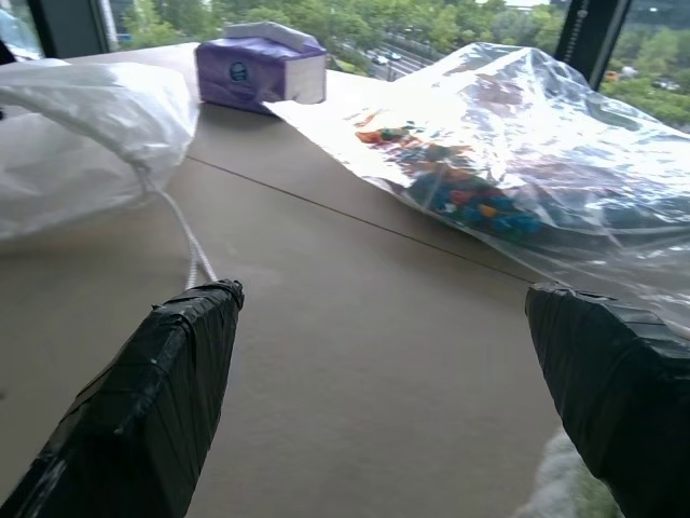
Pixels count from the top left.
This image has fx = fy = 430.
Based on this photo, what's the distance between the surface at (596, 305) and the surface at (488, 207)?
Around 7.9 inches.

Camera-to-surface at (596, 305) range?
The camera is 2.9 inches from the surface at (596, 305).

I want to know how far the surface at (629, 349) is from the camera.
I'd say 2.6 inches.

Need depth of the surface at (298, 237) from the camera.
Somewhere near 11.0 inches.

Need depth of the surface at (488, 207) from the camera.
It's about 10.5 inches away.

